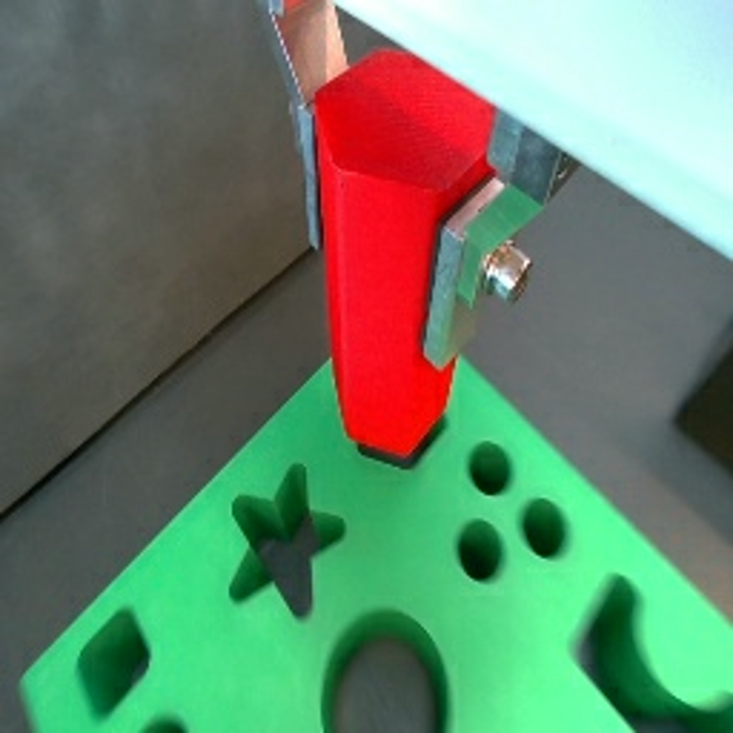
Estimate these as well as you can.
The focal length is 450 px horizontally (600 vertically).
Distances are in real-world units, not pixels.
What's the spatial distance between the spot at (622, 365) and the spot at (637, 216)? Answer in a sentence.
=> That's roughly 11.9 cm.
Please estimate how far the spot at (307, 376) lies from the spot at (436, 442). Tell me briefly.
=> Approximately 11.1 cm.
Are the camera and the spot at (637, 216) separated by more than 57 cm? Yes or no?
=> No
